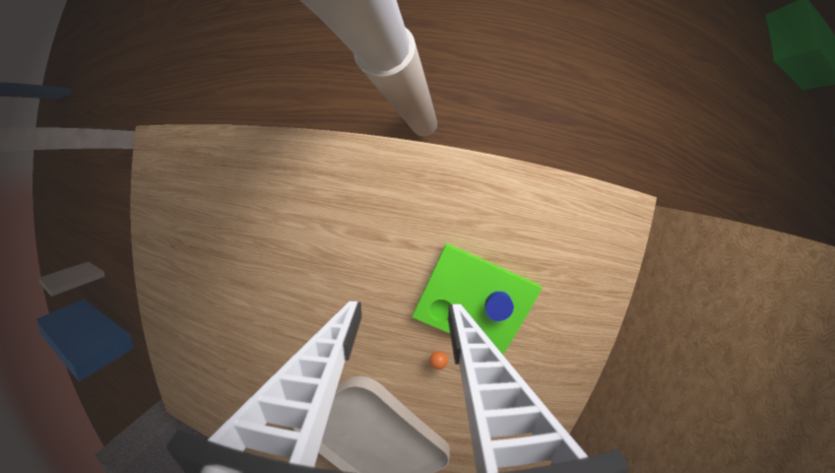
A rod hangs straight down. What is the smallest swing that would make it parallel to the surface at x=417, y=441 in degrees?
90
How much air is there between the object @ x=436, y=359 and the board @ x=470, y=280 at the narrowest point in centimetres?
4
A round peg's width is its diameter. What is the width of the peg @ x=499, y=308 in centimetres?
4
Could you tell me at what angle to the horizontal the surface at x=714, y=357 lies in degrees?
90
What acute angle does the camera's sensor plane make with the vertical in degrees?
78
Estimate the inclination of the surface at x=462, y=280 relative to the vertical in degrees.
90
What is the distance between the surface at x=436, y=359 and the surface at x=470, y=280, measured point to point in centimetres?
14
